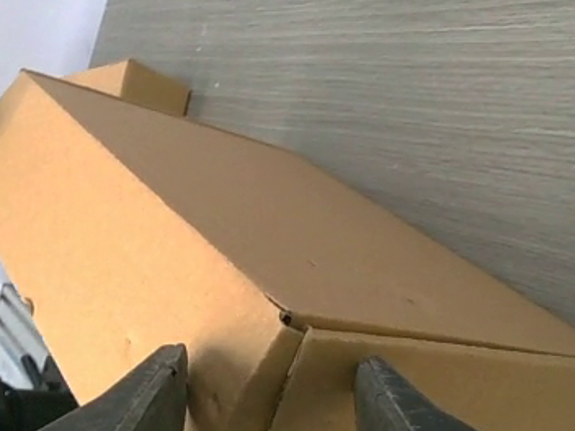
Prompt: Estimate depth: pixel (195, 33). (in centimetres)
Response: Approximately 58.5 cm.

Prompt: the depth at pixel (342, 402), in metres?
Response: Somewhere near 0.150 m.

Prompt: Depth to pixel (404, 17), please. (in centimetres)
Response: I'd estimate 39.6 cm.

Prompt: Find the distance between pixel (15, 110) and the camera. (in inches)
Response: It's roughly 11.8 in from the lens.

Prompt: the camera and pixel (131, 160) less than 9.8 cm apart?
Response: Nope

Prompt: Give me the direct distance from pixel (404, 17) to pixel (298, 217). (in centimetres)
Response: I'd say 20.7 cm.

